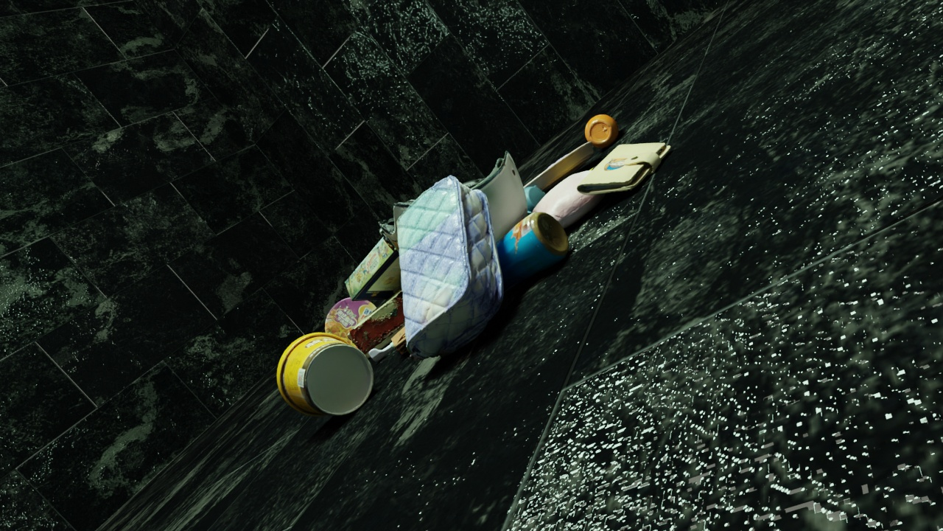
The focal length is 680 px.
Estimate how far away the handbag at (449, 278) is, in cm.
79.3
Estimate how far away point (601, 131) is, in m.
1.384
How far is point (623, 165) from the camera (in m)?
0.858
